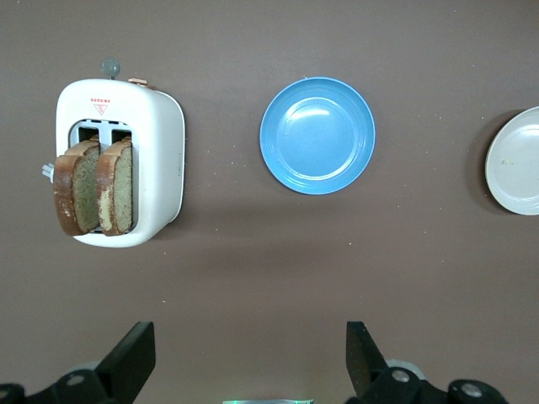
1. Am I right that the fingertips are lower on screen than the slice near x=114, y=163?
yes
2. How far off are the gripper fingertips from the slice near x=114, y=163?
~27.9 cm
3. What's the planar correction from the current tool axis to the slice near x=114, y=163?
left: 16.5 cm, up: 9.1 cm
